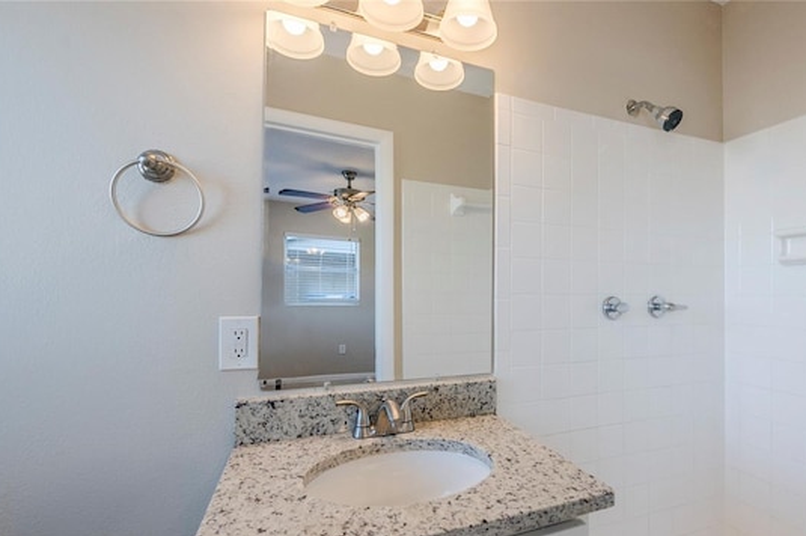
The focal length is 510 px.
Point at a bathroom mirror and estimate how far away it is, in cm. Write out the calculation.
Location: (401, 228)
Edges: (347, 32), (383, 378)
Size in the image = sqrt((383 - 347)**2 + (378 - 32)**2) = 348 px
True size ~ 79.6 cm
Depth = focal length * true size / size in the image = 510 * 79.6 / 348 = 116.7 cm
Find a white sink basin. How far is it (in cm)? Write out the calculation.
Location: (398, 478)
Edges: (306, 488), (490, 469)
Size in the image = sqrt((490 - 306)**2 + (488 - 469)**2) = 185 px
True size ~ 37.1 cm
Depth = focal length * true size / size in the image = 510 * 37.1 / 185 = 102.3 cm
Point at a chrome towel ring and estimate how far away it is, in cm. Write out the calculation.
Location: (157, 173)
Edges: (131, 161), (196, 223)
Size in the image = sqrt((196 - 131)**2 + (223 - 161)**2) = 90 px
True size ~ 17.0 cm
Depth = focal length * true size / size in the image = 510 * 17.0 / 90 = 96.3 cm
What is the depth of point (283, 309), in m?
1.075
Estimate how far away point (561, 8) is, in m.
1.325
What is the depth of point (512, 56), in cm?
126.9
